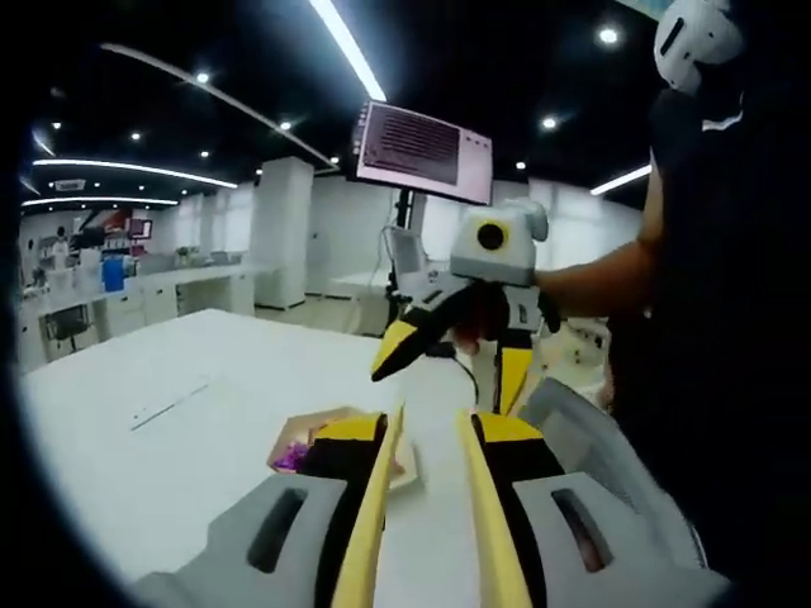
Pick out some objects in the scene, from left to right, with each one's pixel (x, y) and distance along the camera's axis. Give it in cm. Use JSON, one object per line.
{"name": "purple object", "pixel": [297, 451], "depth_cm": 30.1}
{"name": "cardboard tray", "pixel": [300, 428], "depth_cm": 36.5}
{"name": "monitor", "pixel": [404, 148], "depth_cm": 85.3}

